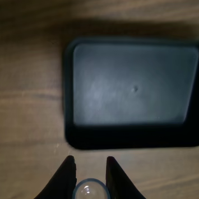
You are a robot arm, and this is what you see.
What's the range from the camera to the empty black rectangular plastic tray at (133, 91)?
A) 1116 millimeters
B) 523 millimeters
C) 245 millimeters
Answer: C) 245 millimeters
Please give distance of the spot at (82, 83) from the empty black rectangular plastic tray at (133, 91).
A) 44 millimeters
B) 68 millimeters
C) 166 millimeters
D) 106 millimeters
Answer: B) 68 millimeters
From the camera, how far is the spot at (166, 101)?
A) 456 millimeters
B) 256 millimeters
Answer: B) 256 millimeters
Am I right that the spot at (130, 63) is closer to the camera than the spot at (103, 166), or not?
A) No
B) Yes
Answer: B) Yes
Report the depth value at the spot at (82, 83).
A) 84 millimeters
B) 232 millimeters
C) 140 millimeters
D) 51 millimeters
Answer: B) 232 millimeters
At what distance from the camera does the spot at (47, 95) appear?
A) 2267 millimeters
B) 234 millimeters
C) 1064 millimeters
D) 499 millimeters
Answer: B) 234 millimeters
